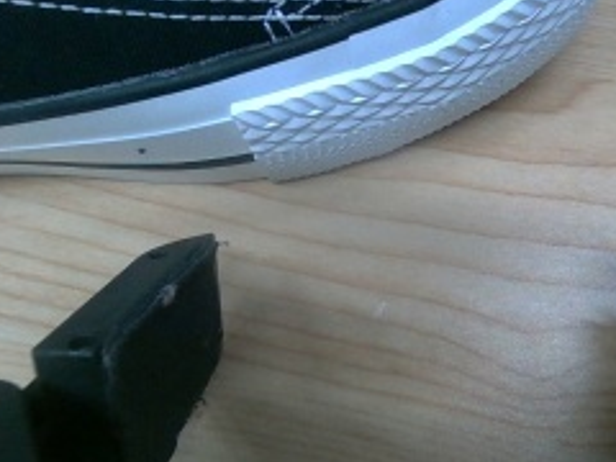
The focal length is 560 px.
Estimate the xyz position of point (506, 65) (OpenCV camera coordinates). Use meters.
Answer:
(0.038, -0.032, 0.103)

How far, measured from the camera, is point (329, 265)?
0.367ft

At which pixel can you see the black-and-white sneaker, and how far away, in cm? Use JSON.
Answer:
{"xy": [222, 55], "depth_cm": 9.4}

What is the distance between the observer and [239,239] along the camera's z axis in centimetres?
11.7

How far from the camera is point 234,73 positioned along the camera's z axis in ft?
0.304

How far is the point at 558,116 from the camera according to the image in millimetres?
124

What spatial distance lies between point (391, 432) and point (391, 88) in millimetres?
60

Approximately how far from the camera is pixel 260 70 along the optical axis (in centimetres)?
9.3

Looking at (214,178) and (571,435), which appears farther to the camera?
(214,178)

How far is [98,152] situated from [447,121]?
0.068m

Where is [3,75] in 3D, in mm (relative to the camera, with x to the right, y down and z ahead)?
(-49, -25, 99)

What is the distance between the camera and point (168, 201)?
0.124 m

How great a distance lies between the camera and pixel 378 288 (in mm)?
108

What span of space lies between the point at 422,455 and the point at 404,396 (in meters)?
0.010

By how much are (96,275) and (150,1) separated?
0.177ft

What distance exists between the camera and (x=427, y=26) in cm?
9.2

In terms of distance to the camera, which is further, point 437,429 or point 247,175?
point 247,175
